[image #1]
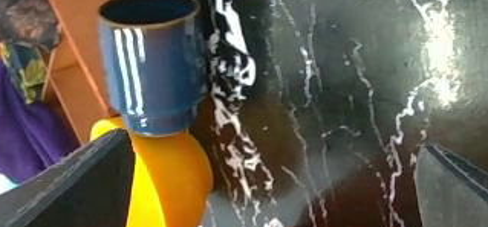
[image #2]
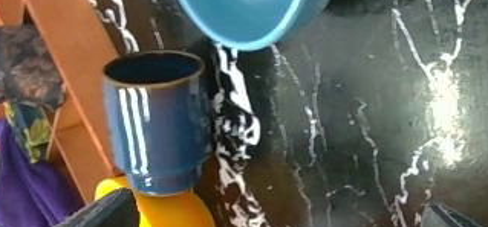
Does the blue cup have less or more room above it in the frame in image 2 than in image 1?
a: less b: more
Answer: b
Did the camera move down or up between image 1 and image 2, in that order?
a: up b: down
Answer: a
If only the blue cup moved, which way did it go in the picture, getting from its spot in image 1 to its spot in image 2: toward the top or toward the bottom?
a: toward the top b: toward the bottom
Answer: b
